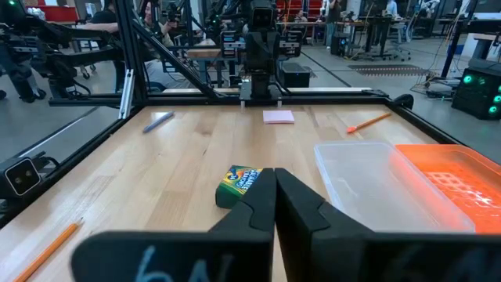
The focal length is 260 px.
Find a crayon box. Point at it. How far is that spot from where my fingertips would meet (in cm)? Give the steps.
Where the fingertips would meet: at (273, 184), depth ≈ 10.9 cm
Crayon box: at (237, 184), depth ≈ 35.6 cm
Forward = object depth − fingertip depth = 35.6 − 10.9 = 24.7 cm
Right of the fingertips ≈ -2.6 cm
Down from the fingertips ≈ 4.2 cm
Straight-line distance = √(forward² + right² + down²) = √(24.7² + (-2.6)² + 4.2²) = 25.2 cm
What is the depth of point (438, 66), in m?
3.68
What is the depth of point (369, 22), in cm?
467.6
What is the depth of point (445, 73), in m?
3.44
